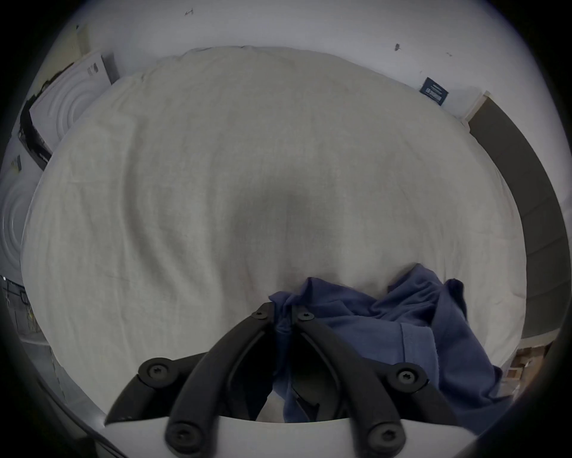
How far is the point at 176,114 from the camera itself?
186 mm

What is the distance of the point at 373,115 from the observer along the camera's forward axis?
0.24 meters

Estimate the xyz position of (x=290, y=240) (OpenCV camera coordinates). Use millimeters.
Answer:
(4, 9, 141)

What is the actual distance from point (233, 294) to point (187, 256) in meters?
0.05

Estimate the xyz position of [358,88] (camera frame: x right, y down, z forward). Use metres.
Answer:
(0.173, -0.338, 0.288)

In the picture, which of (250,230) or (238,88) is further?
(238,88)

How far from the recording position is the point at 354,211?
0.16 meters

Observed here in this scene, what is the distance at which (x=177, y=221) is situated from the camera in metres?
0.13

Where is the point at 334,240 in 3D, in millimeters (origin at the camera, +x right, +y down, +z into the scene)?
(43, 9, 146)

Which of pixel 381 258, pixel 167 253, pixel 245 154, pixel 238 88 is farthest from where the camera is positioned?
pixel 238 88

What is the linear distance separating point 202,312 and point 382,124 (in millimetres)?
363

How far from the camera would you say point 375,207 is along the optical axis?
0.16 meters

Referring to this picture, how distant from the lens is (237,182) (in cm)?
15.3

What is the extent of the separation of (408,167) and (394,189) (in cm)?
6.8

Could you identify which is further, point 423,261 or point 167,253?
point 423,261

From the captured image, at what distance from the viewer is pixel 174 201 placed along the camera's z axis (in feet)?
0.46

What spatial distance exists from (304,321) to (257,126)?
0.21 metres

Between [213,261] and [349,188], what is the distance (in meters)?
0.15

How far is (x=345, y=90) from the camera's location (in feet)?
0.88

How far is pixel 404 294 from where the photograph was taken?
0.13m

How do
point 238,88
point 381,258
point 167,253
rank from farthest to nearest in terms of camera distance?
point 238,88, point 381,258, point 167,253

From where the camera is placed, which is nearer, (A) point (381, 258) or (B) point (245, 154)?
(A) point (381, 258)

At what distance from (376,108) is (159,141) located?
0.39 meters
